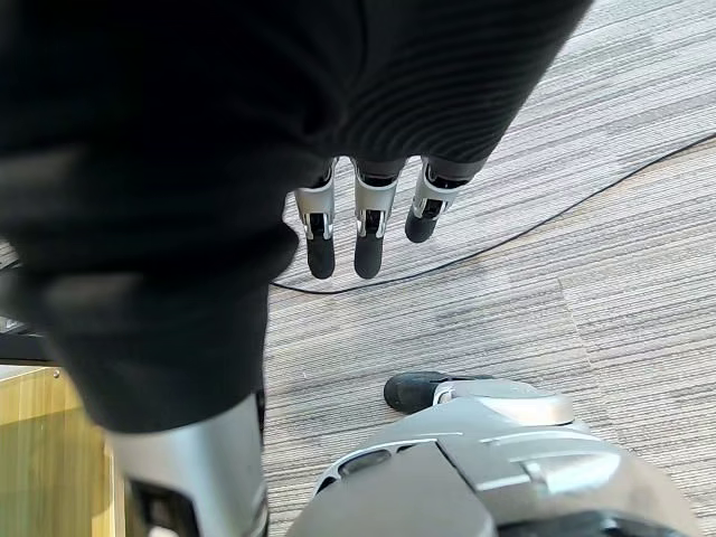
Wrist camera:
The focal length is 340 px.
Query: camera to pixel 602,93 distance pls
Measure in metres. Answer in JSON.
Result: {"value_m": 0.567}
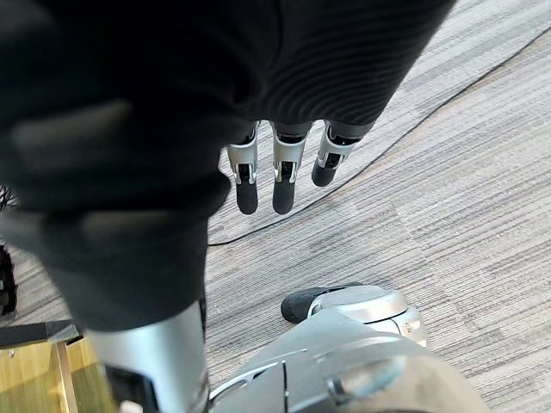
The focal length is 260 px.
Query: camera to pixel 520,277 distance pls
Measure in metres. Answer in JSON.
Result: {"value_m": 0.457}
